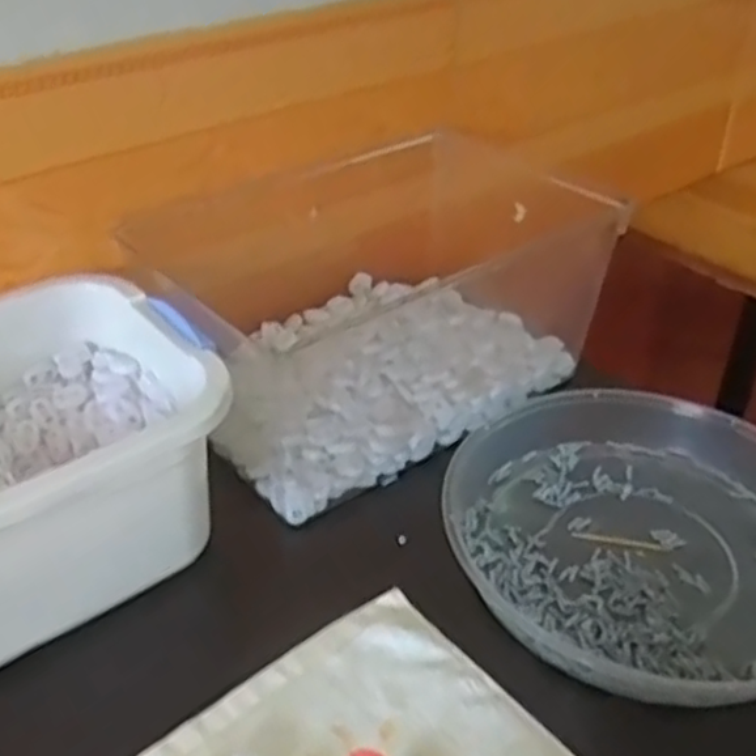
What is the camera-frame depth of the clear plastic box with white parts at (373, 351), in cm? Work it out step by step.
Edges: (233, 388), (632, 206)
Actual size parallel to the image plane ≈ 32.5 cm
Apparent size = √((632 − 233)² + (388 − 206)²) = 439 px
Focal length ≈ 860 px
Distance = focal length × actual size / apparent size = 860 × 32.5 / 439 = 63.7 cm
